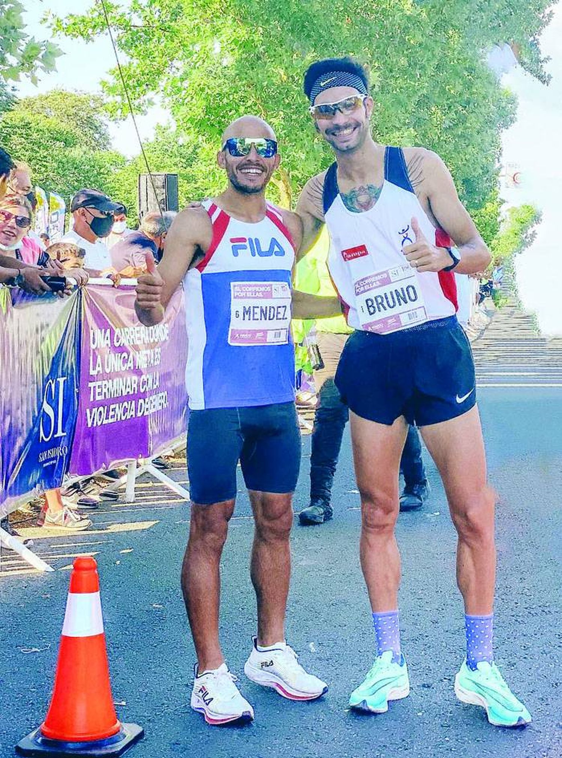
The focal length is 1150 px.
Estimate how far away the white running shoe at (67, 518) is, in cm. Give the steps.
Opposite edges: (44, 516), (91, 522)
Physical span parallel to the image plane ≈ 30.3 cm
Span in pixels = sqrt((91 - 44)^2 + (522 - 516)^2) = 47 px
Distance from the camera = focal length * physical span / span in pixels = 1150 * 30.3 / 47 = 741.4 cm
